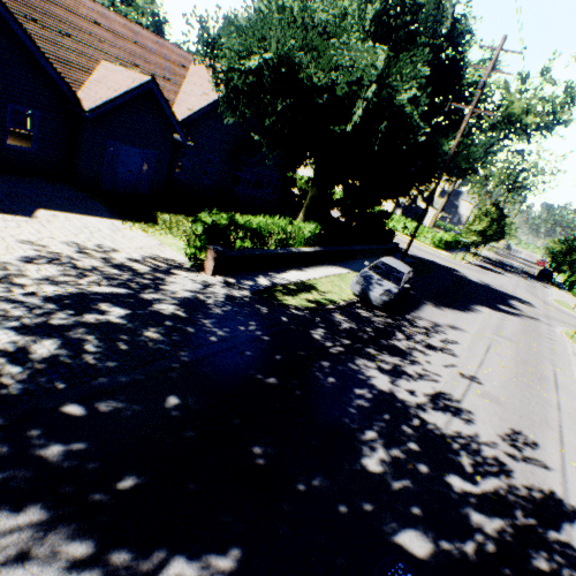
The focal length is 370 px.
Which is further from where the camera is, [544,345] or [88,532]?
[544,345]

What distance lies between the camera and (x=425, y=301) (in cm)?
1884

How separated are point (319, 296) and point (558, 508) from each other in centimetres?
907

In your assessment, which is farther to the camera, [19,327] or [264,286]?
[264,286]

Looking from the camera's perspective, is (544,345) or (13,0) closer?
(13,0)

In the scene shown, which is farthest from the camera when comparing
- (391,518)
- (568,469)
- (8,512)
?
(568,469)

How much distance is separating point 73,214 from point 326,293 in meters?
9.58

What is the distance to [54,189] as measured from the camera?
617 inches

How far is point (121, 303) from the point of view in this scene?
9.06 m

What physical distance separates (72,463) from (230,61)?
16.6 meters

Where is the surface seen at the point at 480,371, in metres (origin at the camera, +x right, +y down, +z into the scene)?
(6.79, 2.95, 12.43)

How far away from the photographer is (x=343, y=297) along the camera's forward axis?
14.7 meters

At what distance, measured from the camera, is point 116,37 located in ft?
65.6

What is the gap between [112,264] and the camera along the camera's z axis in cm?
1098

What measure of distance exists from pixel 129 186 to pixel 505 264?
54487 millimetres

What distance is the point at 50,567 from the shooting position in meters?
3.86

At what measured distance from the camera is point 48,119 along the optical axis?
1610cm

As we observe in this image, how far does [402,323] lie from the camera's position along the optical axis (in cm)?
1449

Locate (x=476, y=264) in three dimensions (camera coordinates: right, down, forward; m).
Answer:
(22.13, -2.69, 42.01)

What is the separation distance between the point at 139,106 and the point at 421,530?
19088 mm

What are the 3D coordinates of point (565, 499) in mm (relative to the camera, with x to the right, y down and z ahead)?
(5979, 4566, 7417)

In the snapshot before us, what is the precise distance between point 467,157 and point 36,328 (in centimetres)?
1845

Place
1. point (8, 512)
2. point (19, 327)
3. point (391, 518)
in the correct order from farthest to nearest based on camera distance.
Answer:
point (19, 327), point (391, 518), point (8, 512)
